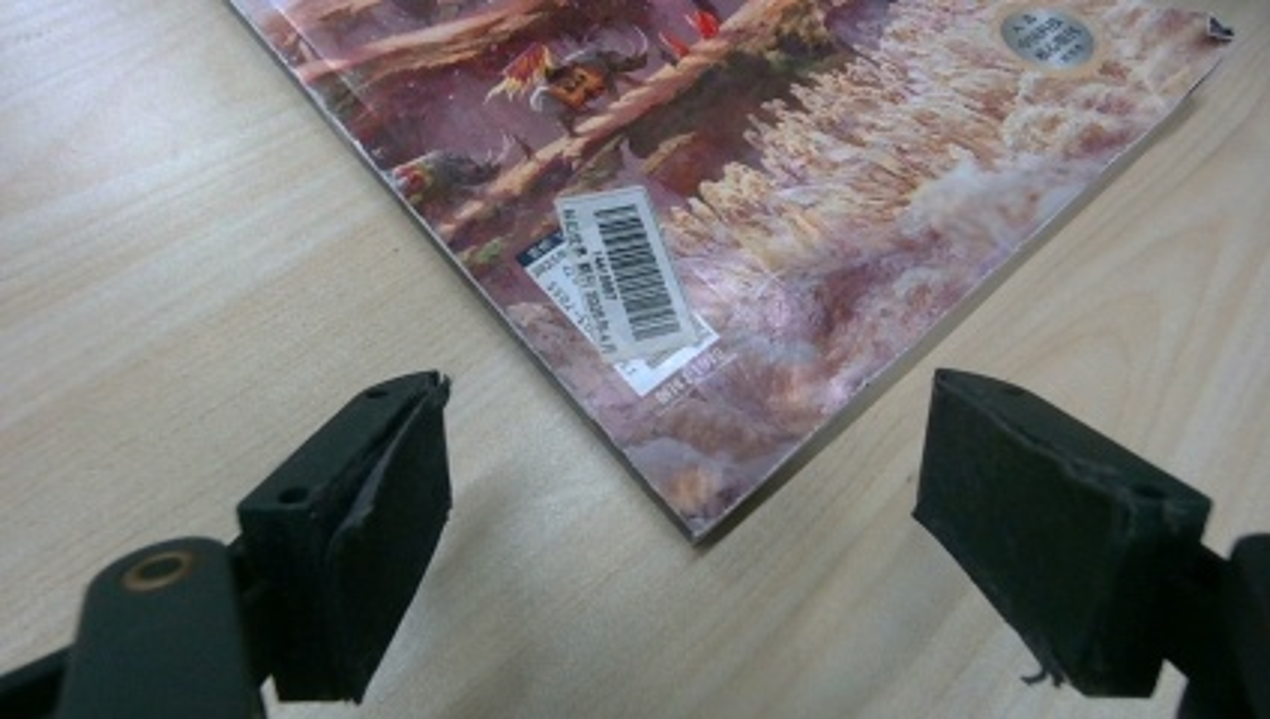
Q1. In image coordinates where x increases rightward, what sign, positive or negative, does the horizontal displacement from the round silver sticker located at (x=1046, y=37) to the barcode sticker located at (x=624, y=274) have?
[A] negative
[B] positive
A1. [A]

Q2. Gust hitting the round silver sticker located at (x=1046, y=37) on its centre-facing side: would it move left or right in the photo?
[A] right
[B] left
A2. [A]

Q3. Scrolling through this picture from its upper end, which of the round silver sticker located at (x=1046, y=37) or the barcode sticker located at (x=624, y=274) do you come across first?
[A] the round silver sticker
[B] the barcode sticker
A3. [A]

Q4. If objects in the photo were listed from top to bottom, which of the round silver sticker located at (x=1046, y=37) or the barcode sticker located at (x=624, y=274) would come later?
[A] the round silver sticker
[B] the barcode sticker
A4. [B]

